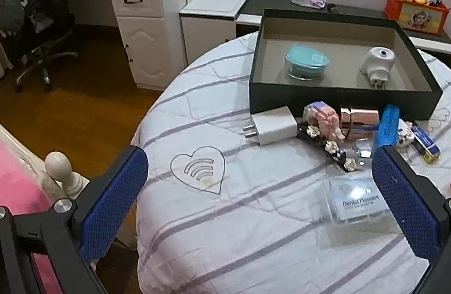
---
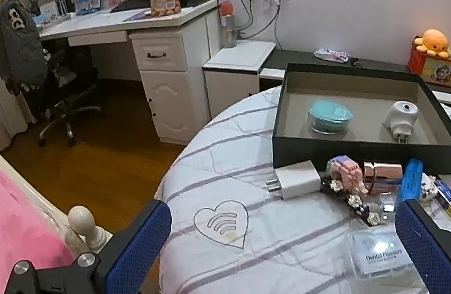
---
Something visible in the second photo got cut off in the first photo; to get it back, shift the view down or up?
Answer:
Up
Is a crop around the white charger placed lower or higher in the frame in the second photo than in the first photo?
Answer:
Lower
